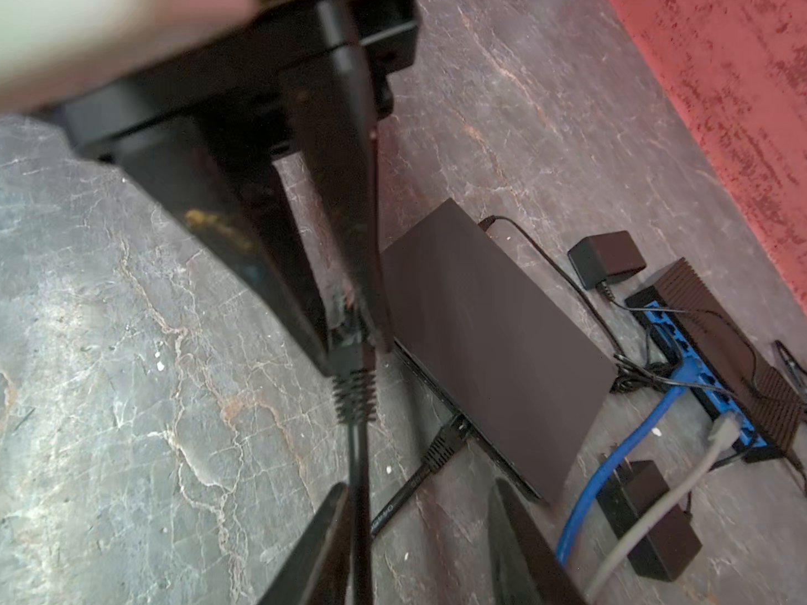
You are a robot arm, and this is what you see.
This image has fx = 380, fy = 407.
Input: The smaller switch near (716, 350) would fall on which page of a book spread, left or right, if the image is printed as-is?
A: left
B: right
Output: B
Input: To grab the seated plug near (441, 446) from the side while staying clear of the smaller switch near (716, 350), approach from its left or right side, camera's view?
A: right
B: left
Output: B
